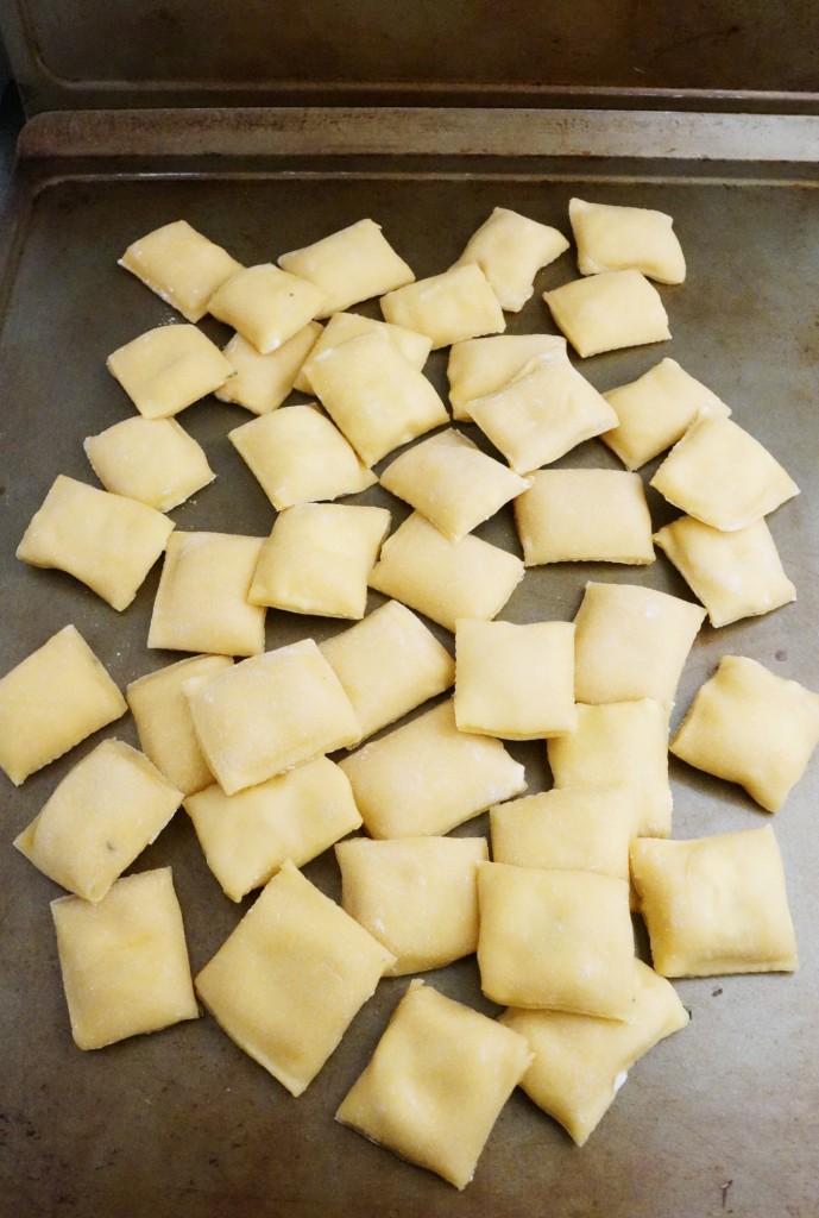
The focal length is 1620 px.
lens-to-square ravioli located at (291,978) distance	39.3 centimeters
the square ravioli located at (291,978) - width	3.9 centimeters
